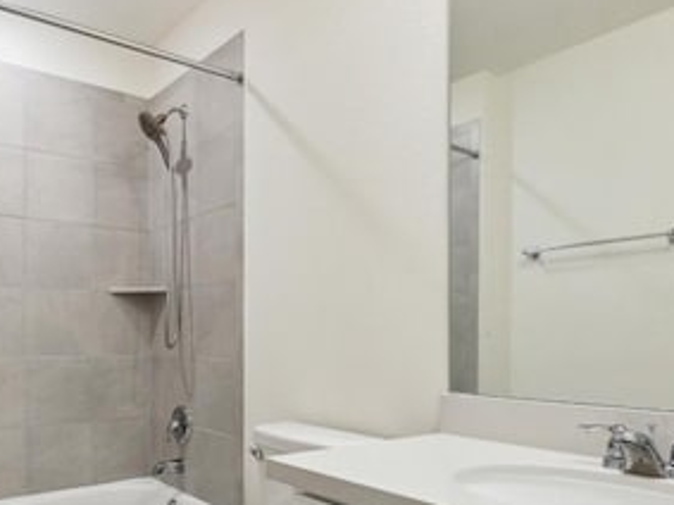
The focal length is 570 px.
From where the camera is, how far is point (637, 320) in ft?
4.17

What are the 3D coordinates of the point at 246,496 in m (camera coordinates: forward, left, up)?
(2.02, 0.35, -0.93)

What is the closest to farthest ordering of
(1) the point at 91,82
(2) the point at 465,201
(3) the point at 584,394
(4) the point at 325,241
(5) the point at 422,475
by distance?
(5) the point at 422,475 → (3) the point at 584,394 → (2) the point at 465,201 → (4) the point at 325,241 → (1) the point at 91,82

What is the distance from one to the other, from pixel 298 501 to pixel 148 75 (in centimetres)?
238

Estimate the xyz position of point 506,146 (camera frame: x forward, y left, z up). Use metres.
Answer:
(1.53, -0.38, 0.23)

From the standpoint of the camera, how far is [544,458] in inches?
47.8

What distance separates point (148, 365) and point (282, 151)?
4.22 feet

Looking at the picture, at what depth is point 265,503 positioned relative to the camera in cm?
183

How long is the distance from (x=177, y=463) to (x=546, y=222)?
5.83 ft

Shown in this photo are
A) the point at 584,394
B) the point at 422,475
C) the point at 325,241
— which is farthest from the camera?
the point at 325,241

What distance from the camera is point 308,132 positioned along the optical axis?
1.98 m

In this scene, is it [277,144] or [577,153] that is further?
[277,144]

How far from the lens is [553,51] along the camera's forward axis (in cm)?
150

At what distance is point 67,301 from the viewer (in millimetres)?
2427

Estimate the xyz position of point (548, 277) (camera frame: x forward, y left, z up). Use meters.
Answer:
(1.42, -0.46, -0.08)

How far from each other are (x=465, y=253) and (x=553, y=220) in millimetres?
210

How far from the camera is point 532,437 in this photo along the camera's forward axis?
1.33m

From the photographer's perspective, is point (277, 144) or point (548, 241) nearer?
point (548, 241)

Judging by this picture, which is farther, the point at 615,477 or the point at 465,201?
the point at 465,201

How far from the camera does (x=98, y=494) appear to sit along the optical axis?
229 cm

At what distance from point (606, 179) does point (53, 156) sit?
2141 millimetres

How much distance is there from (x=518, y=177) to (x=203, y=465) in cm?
161

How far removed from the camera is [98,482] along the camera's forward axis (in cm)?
239
